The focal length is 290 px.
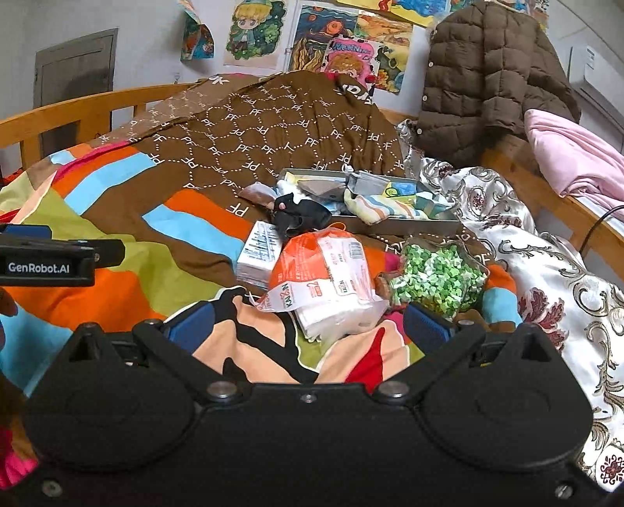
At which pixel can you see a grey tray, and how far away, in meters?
(413,226), 0.508 meters

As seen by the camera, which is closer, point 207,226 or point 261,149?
point 207,226

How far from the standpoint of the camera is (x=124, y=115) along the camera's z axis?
99.4 cm

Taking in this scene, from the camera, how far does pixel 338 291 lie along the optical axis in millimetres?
316

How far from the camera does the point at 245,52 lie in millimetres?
1156

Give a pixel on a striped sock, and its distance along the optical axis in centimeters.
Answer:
(385, 206), 50.1 centimeters

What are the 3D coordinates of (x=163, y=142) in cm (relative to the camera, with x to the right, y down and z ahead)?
(-30.5, -20.1, 52.7)

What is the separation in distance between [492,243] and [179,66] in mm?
1539

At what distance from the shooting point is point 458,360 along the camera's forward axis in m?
0.07

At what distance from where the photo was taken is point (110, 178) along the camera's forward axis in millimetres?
377

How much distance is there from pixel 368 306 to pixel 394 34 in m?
1.30

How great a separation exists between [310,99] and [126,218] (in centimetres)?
69.0

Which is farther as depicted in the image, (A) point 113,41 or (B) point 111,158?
(A) point 113,41

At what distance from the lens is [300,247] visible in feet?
1.23

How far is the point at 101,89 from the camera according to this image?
124.6cm

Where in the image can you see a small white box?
(259, 254)

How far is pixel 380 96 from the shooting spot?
121.8cm

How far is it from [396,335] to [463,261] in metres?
0.17

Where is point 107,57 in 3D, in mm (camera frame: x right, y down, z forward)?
(-1203, -1073, 1145)

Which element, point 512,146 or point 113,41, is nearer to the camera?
point 512,146

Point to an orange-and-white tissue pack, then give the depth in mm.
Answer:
(332, 273), 342 mm

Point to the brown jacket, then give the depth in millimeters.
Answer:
(491, 78), 647 millimeters

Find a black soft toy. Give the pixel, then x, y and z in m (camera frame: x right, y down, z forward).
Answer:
[300,217], at (-0.014, -0.032, 0.426)
